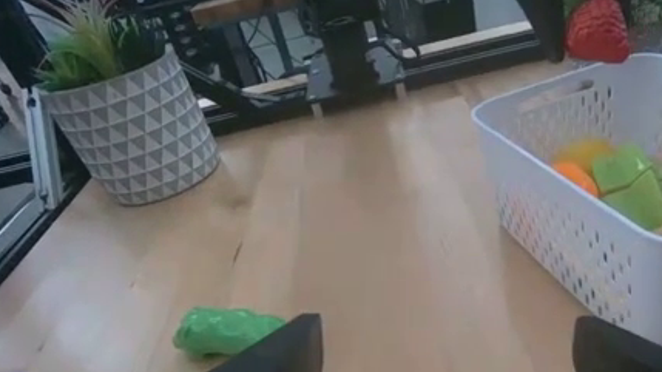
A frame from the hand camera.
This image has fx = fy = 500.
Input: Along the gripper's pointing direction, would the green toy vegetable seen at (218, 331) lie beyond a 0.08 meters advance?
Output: yes
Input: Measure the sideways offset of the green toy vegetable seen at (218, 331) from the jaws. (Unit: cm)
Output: Maybe 12.6 centimeters to the left.
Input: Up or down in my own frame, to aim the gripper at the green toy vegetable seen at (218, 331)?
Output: Move the gripper down.
